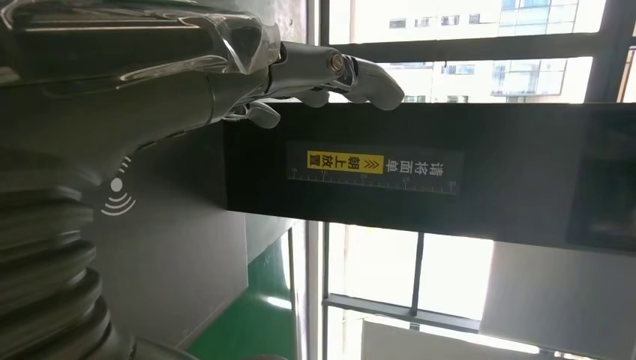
From the viewpoint of this photo, the point at (604, 205) is 27.0 cm away.
The estimated distance from the point at (614, 220) to the point at (596, 230) is 1.5 cm.
Looking through the camera, the point at (535, 127) is about 27.0 cm away.
The image puts the point at (477, 112) at a depth of 28.0 cm.
